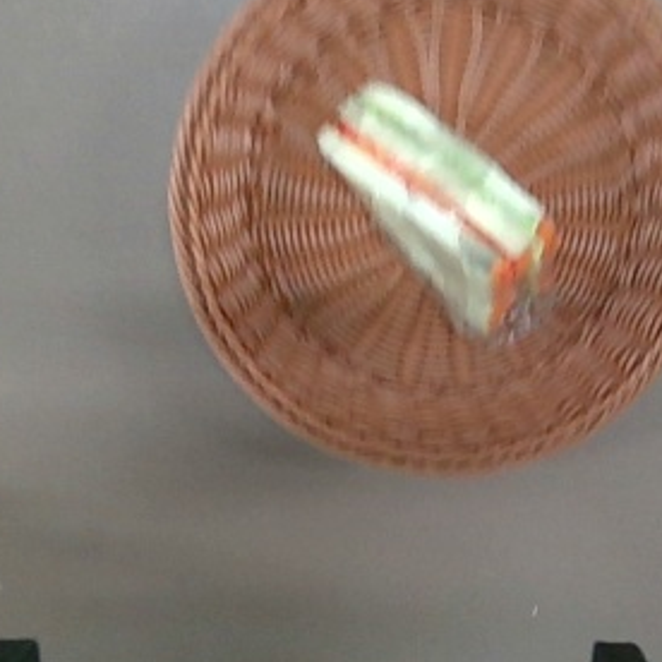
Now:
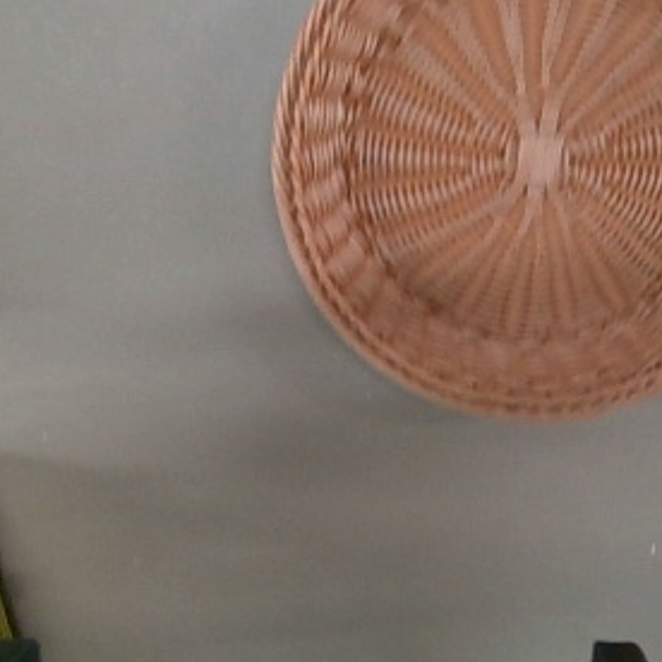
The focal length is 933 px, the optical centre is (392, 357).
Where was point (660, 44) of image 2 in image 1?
[577, 106]
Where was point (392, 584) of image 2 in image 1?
[266, 627]
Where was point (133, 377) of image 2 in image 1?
[11, 393]
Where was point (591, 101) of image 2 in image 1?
[504, 156]
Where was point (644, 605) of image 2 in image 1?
out of view
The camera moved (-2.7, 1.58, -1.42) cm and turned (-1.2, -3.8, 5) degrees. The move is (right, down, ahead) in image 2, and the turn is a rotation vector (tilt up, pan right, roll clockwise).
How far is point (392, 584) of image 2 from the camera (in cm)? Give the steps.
In image 1: (266, 627)
Lens distortion: small
Corrected for the turn = (266, 627) rotated by (1.2, 3.8, -5) degrees = (352, 612)
Parallax in x = 352 − 392 = -40 px
Pixels from centre = 352 − 392 = -40 px
Depth = (focal length × move right − pixels from centre × move ahead) / parallax = (933 × (-2.7) − (-40) × (-1.42)) / (-40) = (-2519.1 − 56.8) / (-40) = -2575.9 / (-40) = 64.4 cm
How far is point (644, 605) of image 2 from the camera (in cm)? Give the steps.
In image 1: out of view, so can't triangulate
Depth by eye ≈ 63.5 cm
